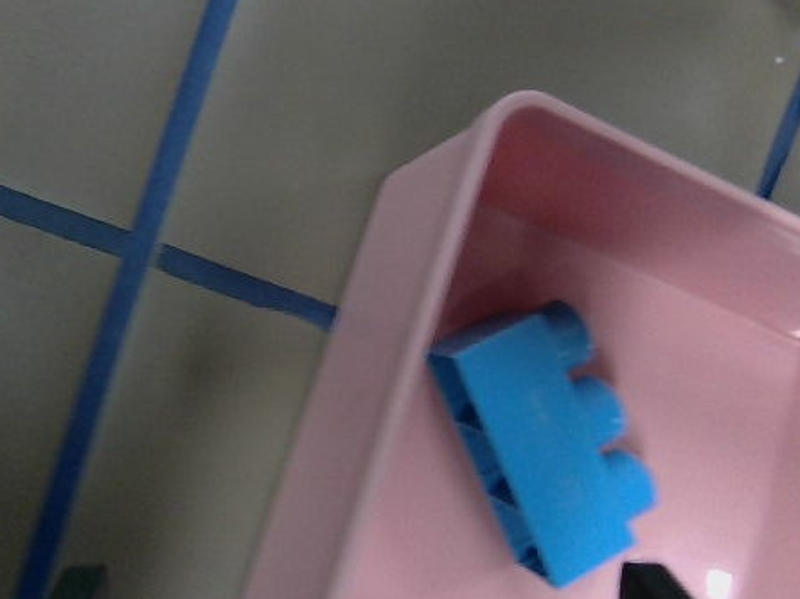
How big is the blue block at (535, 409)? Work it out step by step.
Real size ≈ 9.8 cm
Endpoints: (495, 318), (603, 562)
Apparent size = sqrt((603 - 495)^2 + (562 - 318)^2) = 267 px
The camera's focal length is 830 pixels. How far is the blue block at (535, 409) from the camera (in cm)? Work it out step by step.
Distance = focal length * real size / apparent size = 830 * 9.8 / 267 = 30.5 cm
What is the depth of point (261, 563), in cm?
30.5
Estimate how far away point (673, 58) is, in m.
0.35
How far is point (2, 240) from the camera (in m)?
0.29
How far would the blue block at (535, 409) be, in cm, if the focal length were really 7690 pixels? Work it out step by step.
Distance = focal length * real size / apparent size = 7690 * 9.8 / 267 = 282.3 cm
